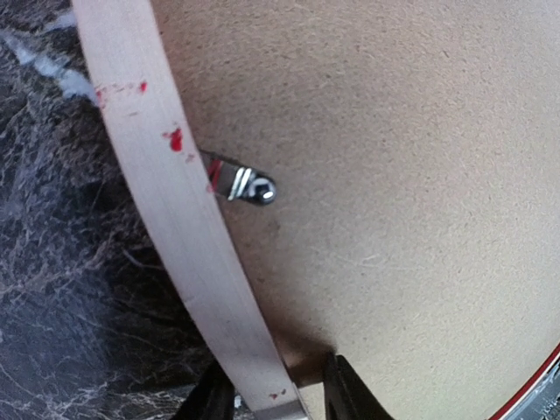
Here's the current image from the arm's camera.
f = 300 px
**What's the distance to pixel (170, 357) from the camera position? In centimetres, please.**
Maybe 8.8 centimetres.

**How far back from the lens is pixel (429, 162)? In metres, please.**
The camera is 0.086 metres from pixel (429, 162).

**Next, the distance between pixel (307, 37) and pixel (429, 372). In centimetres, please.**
Approximately 14.7 centimetres.

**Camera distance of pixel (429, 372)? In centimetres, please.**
About 11.6 centimetres.

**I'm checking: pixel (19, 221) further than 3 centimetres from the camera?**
yes

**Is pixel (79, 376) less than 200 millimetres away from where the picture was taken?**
yes

